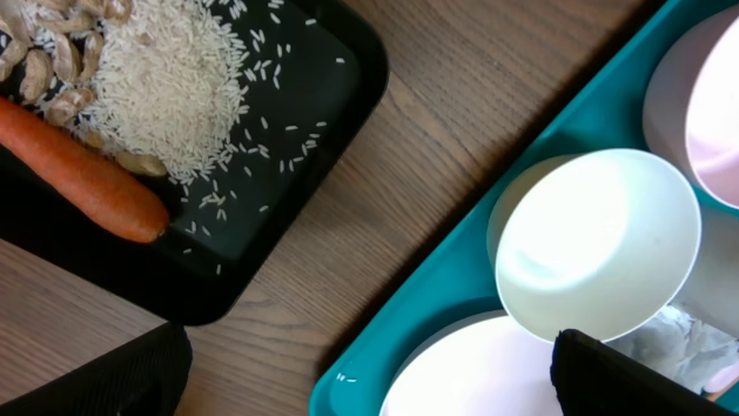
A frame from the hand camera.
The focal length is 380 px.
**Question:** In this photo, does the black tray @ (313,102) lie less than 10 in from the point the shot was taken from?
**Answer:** Yes.

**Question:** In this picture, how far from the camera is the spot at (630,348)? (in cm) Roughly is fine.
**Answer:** 28

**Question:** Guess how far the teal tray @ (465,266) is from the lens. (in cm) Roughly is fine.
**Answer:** 26

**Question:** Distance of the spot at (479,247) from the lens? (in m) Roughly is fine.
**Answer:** 0.26

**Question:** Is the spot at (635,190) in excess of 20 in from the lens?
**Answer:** No.

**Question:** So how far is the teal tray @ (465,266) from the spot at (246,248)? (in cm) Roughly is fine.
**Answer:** 15

